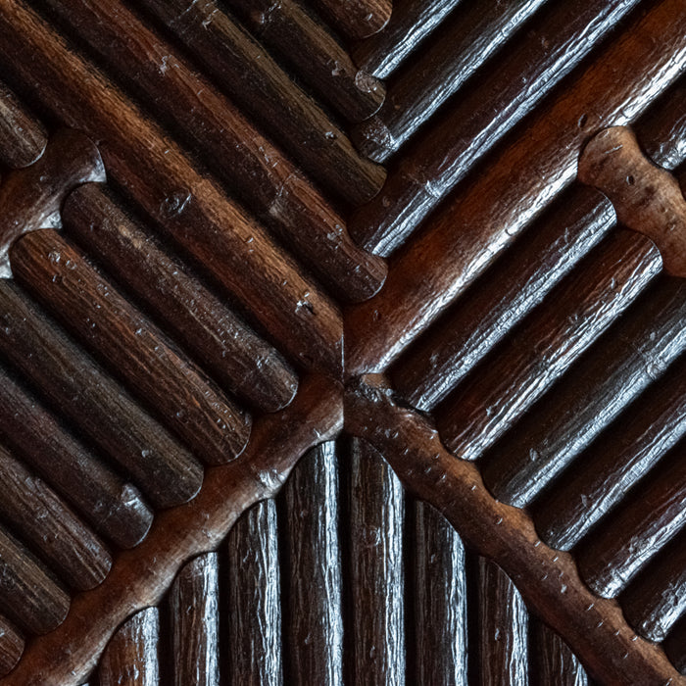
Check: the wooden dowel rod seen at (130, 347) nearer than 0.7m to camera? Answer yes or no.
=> No.
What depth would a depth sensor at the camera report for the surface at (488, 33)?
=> 0.901m.
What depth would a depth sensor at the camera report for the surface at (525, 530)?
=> 0.901m.
